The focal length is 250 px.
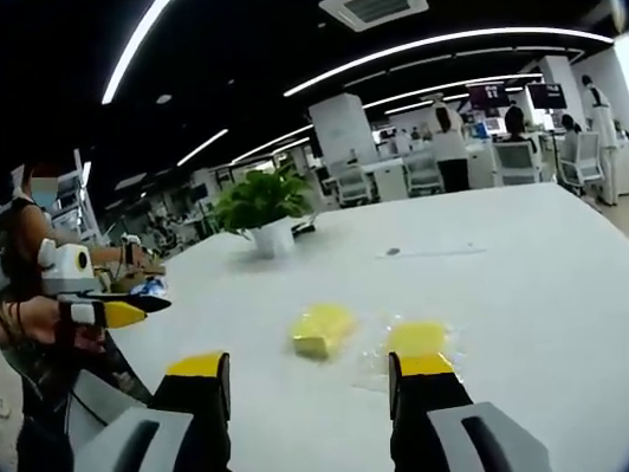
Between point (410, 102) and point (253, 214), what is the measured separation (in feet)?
20.20

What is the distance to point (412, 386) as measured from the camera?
0.07 metres

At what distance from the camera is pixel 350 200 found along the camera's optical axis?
356.2 cm

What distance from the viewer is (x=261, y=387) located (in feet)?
1.07

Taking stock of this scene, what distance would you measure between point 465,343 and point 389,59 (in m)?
5.38

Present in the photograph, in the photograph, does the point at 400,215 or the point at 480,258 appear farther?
the point at 400,215

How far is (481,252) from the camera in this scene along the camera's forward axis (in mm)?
481

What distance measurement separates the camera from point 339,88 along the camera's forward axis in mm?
4964

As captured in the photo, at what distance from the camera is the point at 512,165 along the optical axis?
186.7cm

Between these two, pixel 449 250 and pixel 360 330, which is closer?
pixel 360 330

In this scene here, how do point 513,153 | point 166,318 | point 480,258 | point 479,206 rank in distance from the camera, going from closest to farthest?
1. point 480,258
2. point 166,318
3. point 479,206
4. point 513,153

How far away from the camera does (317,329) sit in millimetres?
375

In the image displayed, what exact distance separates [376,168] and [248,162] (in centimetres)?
351.8

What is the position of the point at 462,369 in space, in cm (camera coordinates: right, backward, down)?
(19.0, -24.3, 16.7)

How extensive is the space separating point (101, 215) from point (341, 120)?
6.07 m

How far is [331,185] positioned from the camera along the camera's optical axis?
3.73 metres

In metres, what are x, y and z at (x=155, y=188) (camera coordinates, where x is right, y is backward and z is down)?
(-3.862, -5.144, -1.195)

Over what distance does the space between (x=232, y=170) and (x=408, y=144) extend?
13.772 feet

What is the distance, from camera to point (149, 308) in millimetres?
241

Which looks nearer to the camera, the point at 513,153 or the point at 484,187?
the point at 513,153

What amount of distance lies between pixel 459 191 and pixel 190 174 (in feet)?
18.44

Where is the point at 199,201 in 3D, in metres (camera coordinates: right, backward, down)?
(-2.767, -5.543, -0.847)

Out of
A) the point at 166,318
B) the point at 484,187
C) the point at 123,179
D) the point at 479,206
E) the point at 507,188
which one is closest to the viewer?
the point at 166,318
